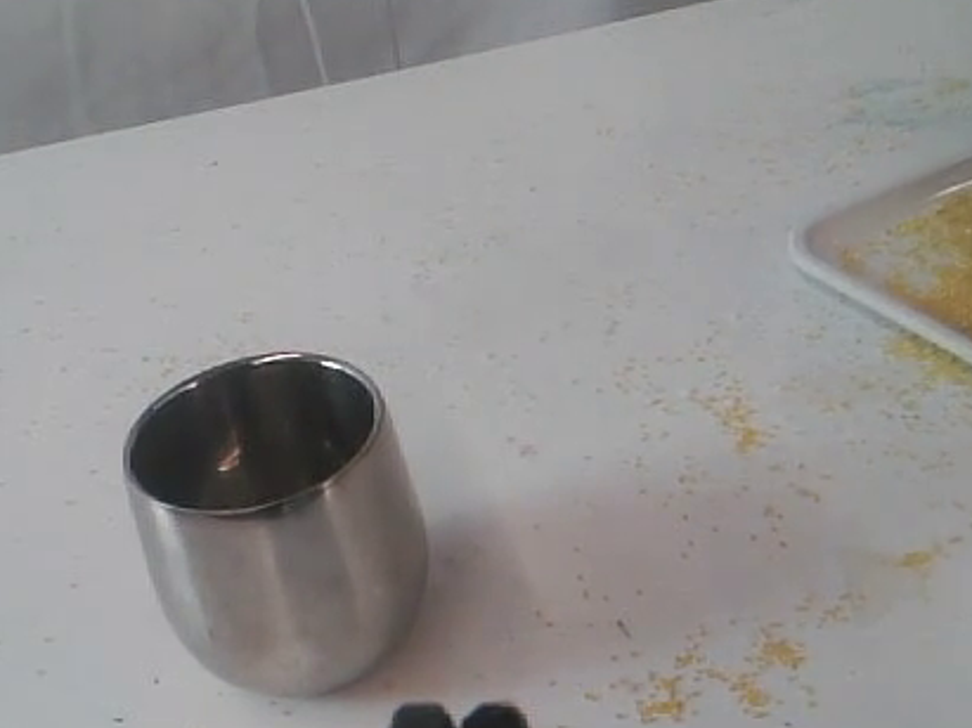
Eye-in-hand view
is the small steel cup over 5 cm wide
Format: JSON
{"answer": true}
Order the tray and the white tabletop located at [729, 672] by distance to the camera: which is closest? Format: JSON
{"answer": "white tabletop"}
